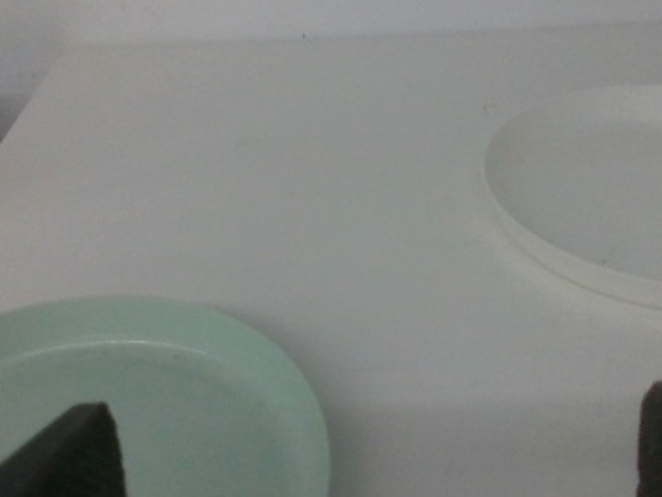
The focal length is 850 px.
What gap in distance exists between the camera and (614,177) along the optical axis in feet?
1.45

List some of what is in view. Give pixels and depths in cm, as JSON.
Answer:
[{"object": "green bowl", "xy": [183, 433], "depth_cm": 31.6}]

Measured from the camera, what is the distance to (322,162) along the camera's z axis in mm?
479

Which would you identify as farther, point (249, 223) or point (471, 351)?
point (249, 223)

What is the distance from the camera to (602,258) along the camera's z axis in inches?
15.32

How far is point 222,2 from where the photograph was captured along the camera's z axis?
0.61 meters

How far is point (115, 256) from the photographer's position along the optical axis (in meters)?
0.42

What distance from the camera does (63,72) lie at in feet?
2.01

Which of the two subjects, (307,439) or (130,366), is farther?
(130,366)

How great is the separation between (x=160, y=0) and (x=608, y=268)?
40.0 cm

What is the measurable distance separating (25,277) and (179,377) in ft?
0.38

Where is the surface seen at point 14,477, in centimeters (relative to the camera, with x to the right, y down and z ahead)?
(-3.5, 2.5, 9.5)

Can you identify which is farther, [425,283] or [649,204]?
[649,204]

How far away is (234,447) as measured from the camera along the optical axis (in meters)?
0.31

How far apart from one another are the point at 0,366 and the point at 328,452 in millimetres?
147

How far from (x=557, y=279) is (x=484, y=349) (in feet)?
0.19

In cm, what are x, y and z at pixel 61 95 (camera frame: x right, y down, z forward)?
(-18.2, -10.4, 58.2)

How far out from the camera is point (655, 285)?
0.35m
